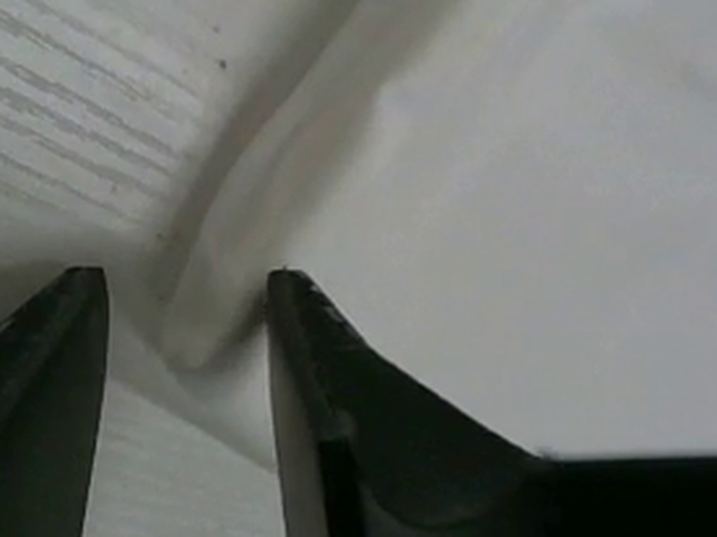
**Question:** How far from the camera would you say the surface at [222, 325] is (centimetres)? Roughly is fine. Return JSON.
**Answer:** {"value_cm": 17}

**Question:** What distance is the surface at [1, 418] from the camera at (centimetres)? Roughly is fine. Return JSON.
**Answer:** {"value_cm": 9}

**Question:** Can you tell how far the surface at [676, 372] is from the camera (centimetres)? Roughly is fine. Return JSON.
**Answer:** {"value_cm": 28}

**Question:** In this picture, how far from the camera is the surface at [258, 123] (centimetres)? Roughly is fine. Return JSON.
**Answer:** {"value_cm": 17}

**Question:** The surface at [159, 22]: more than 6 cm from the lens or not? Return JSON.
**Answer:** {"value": true}

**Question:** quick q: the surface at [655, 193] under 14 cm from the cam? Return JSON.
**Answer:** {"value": false}

